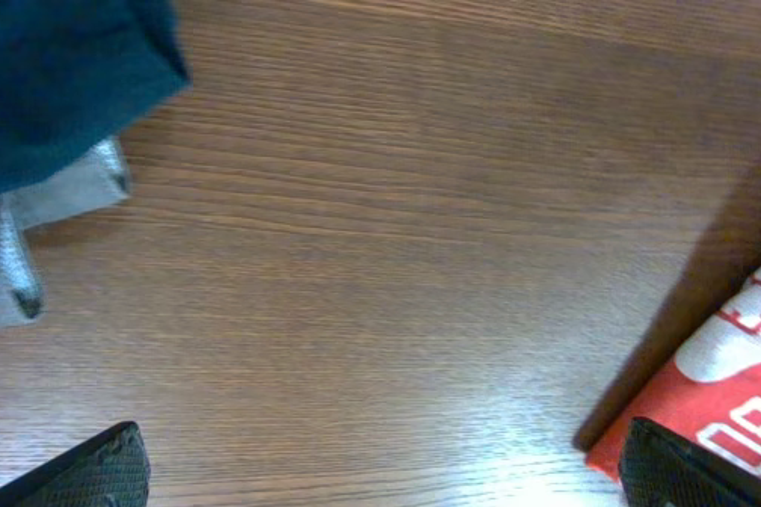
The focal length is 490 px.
(1) How far left or right should I steer the arm to line up with the fabric at column 760, row 390, in cm? Roughly is fine.
Solution: right: 20 centimeters
(2) How far ahead of the fingertips is the fabric at column 760, row 390, measured along the gripper's pointing direction, in cm? Roughly is fine.
Solution: about 14 centimeters
